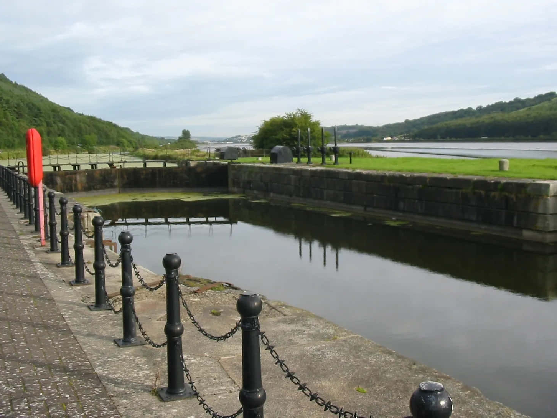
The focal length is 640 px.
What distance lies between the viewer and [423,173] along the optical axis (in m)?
19.9

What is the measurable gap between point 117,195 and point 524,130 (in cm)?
6220

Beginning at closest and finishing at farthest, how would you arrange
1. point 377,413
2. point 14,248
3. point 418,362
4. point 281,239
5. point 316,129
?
point 377,413, point 418,362, point 14,248, point 281,239, point 316,129

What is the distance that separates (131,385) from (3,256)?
5.89 metres

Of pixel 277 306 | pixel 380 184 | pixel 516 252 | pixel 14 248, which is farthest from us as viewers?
pixel 380 184

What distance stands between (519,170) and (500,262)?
6.99 m

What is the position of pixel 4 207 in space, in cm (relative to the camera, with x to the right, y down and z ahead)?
(-735, -4, 1717)

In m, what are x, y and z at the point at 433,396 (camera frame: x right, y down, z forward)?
(0.53, 0.64, 2.22)

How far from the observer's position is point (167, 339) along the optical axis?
445 centimetres

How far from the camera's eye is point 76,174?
30.9 metres

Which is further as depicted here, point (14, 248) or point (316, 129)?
point (316, 129)

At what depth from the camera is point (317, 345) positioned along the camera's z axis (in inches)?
231

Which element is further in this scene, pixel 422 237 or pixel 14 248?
pixel 422 237

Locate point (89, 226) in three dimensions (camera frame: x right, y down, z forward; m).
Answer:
(-4.46, 0.42, 15.16)

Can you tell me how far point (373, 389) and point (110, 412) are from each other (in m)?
1.95

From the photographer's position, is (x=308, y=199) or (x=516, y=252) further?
(x=308, y=199)

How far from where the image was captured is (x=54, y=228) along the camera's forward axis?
32.6 feet

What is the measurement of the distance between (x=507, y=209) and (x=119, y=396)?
13.1 metres

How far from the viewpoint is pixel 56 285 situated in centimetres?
770

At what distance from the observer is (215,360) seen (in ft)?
17.5

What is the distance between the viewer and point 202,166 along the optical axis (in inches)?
1306

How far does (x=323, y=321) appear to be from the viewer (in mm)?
6707

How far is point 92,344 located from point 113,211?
19.7 m
